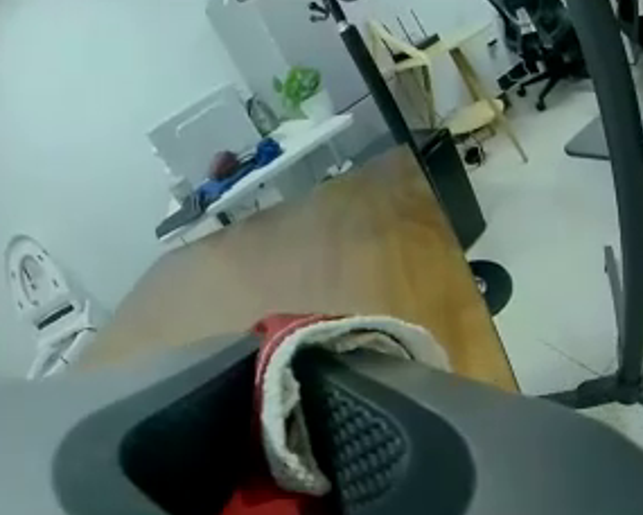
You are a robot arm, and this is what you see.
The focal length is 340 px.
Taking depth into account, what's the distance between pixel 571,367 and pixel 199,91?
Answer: 1.96 m.
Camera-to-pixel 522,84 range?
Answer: 2.06 m.
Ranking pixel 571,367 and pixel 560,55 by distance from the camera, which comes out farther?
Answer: Pixel 560,55.
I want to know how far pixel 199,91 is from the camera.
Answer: 1.61 m.
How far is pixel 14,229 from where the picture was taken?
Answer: 1.49 m.
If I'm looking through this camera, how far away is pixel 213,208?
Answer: 0.83 m.
